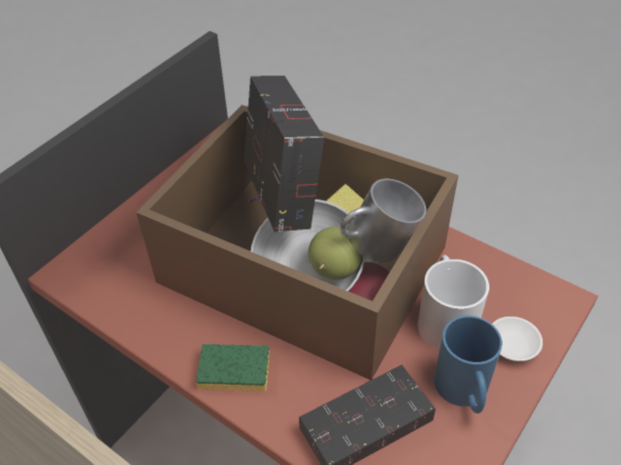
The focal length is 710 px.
### Pixel (x=258, y=307) is how far from the camera? (in mm) Leave out the unit.
1072

### What's the range from the camera to the sponge at (x=233, y=367)? (in mm) Leave out the unit.
1043

### is the mug at (x=378, y=226) further away than 2300 millimetres from cam
Reply YES or NO.
NO

